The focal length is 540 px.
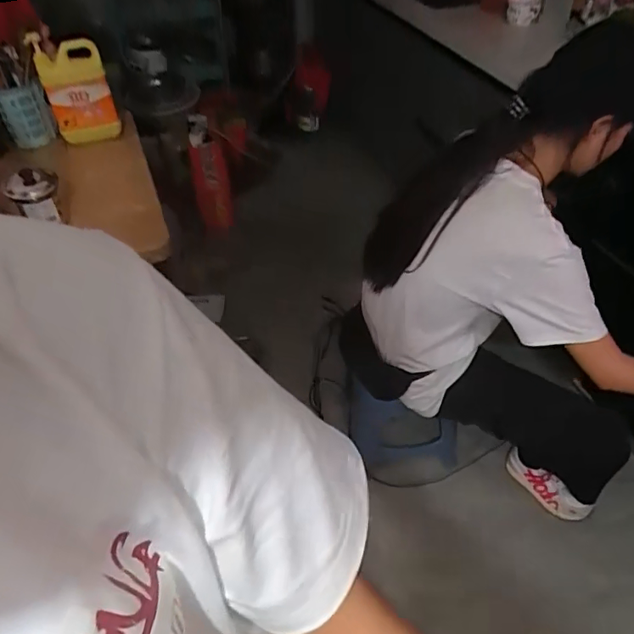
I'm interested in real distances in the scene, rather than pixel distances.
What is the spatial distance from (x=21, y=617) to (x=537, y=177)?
1001 millimetres

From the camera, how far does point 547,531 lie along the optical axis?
4.329ft

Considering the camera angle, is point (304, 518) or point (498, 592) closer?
point (304, 518)

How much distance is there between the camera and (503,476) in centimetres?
141.5

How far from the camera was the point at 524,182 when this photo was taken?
3.198ft

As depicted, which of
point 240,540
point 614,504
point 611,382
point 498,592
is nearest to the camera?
point 240,540

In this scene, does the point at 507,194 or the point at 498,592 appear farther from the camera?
the point at 498,592

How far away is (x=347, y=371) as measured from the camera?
1.39 metres

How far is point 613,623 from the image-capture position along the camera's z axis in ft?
3.84

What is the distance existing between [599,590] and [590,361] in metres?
0.62

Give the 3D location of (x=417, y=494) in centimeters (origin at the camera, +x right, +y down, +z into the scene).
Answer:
(25.4, 44.9, 132.8)

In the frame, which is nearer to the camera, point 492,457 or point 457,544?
point 457,544

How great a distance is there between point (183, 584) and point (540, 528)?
1318mm

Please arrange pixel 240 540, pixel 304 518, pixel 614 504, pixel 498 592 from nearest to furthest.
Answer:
pixel 240 540
pixel 304 518
pixel 498 592
pixel 614 504

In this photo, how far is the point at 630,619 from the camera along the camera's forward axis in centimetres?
116.5

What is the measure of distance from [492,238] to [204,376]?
0.80 m

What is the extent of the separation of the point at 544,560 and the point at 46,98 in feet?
5.42

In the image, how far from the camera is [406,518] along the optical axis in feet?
4.07

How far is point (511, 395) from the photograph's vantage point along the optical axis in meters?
1.27

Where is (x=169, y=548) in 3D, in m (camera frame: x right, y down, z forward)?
(-0.065, 0.102, 0.234)

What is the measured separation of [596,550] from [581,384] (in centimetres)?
45.7

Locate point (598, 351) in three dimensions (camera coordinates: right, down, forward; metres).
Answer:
(0.513, 0.064, 0.954)

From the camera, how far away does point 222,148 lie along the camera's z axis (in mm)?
2190
